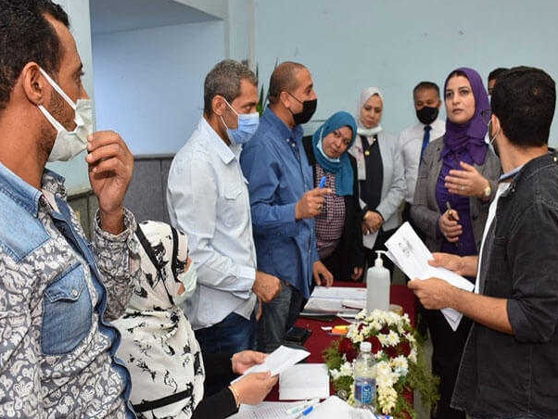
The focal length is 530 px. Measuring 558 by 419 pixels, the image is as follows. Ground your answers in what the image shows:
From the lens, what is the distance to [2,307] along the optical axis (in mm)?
742

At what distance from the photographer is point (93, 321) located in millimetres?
959

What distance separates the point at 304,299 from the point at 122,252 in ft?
6.18

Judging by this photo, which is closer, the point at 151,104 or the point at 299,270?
the point at 299,270

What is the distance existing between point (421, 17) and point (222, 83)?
3.19 m

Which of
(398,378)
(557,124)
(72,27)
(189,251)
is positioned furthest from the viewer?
(557,124)

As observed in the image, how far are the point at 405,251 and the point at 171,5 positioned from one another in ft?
10.8

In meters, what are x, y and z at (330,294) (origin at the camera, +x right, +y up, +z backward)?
(0.25, -0.41, -2.59)

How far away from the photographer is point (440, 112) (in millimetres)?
4804

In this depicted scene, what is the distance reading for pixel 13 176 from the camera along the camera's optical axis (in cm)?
87

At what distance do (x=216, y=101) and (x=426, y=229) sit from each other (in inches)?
49.8

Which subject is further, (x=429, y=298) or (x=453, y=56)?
(x=453, y=56)

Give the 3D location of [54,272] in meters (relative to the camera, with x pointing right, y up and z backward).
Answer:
(-0.36, -0.10, -0.84)

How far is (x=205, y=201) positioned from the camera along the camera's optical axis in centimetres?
214

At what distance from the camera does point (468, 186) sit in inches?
87.2

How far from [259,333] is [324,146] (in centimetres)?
123

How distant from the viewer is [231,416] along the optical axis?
1.55 metres

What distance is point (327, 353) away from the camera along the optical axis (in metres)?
1.80

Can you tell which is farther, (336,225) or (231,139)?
(336,225)

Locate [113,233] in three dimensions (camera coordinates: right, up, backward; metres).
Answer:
(-0.38, -0.05, -1.21)

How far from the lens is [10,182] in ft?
2.83

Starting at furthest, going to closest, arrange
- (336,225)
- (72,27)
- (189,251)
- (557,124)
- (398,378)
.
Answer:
(557,124) > (336,225) > (72,27) > (189,251) > (398,378)

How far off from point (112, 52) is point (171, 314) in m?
4.39
